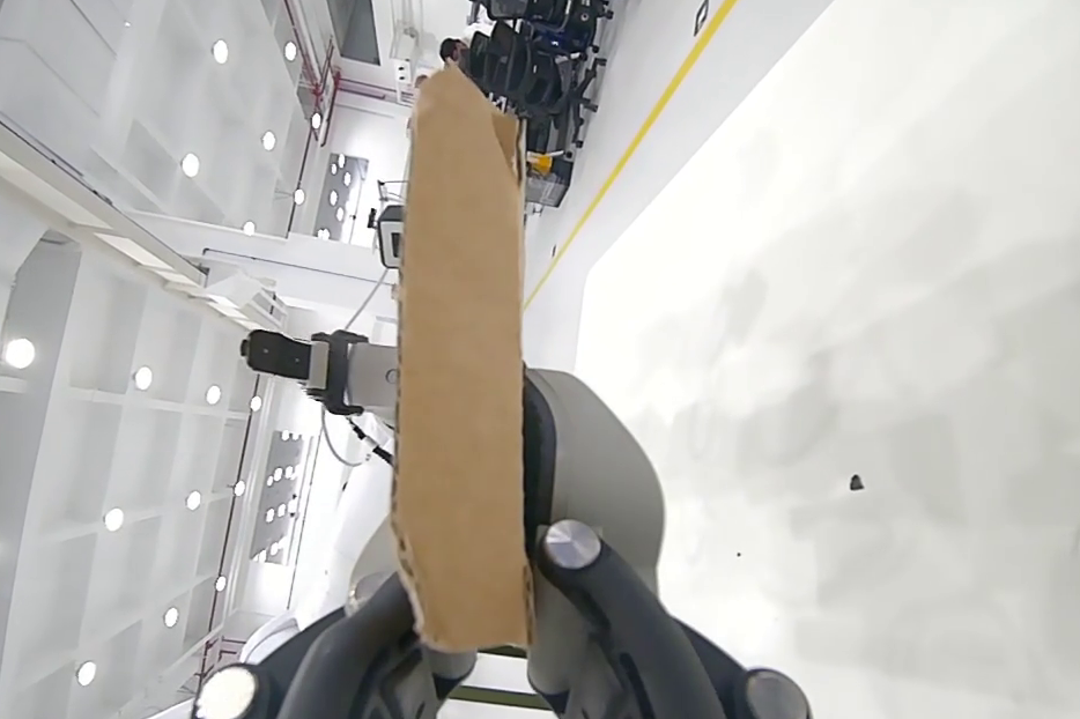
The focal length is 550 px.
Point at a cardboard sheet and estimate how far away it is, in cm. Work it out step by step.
Pixel: (457, 482)
Edge pixels: (452, 68), (463, 650)
Apparent size = sqrt((463 - 452)^2 + (650 - 68)^2) = 582 px
Real size ≈ 9.4 cm
Depth = focal length * real size / apparent size = 550 * 9.4 / 582 = 8.9 cm
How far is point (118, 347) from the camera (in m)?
5.10
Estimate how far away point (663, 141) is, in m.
2.11
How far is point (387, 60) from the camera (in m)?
6.14
